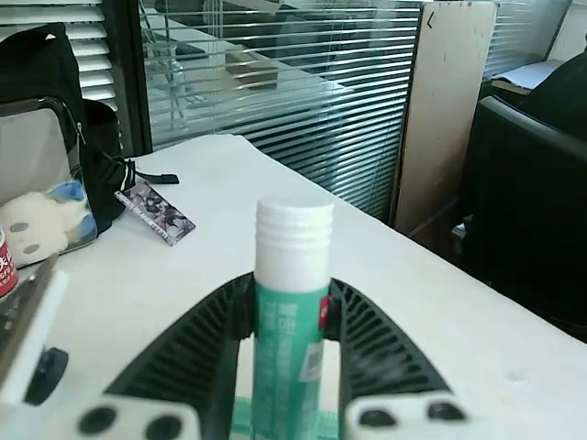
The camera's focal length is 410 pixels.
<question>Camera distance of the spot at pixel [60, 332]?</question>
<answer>Approx. 38.5 centimeters</answer>
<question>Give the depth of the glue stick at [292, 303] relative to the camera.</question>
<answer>Approx. 12.3 centimeters</answer>
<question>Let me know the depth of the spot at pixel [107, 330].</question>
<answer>Approx. 39.4 centimeters</answer>
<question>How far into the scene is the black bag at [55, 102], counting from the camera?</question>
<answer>Approx. 41.9 centimeters</answer>
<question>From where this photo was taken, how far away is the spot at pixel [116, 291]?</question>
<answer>Approx. 43.2 centimeters</answer>
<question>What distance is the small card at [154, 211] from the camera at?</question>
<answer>Approx. 51.1 centimeters</answer>
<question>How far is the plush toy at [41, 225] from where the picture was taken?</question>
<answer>Approx. 43.5 centimeters</answer>
